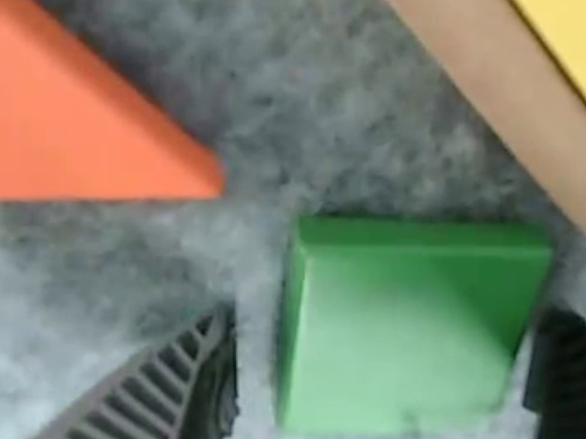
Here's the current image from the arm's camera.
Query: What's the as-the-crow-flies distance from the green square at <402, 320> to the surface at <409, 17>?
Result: Straight line: 43 mm.
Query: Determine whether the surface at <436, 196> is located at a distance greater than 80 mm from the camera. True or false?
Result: True
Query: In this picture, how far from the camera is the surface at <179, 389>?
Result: That's 100 mm.
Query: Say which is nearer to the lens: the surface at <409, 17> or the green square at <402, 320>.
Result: It's the surface at <409, 17>.
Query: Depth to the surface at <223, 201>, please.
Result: The surface at <223, 201> sits about 104 mm away.
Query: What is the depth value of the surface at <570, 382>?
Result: Depth: 100 mm.
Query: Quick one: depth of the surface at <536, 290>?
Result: 107 mm.
